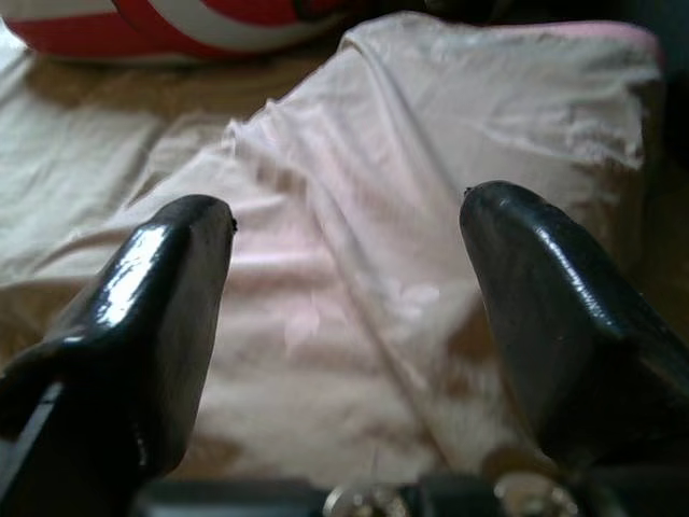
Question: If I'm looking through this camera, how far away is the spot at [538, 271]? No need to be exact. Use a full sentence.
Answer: The z-distance from the camera to the spot at [538, 271] is 0.07 meters.

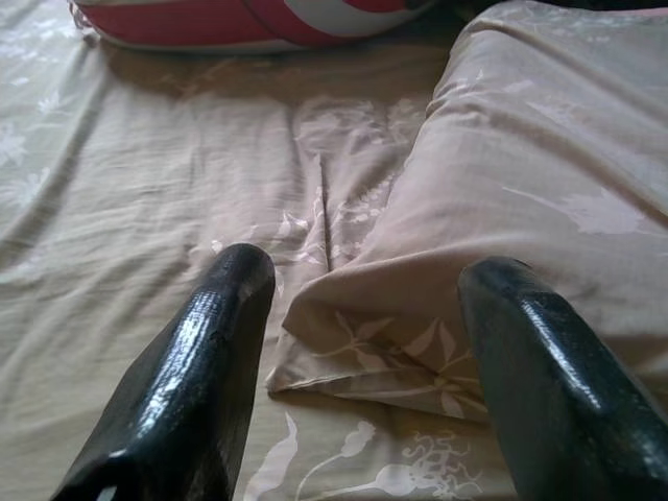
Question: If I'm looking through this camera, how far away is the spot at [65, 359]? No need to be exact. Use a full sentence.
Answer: The z-distance from the camera to the spot at [65, 359] is 0.34 meters.

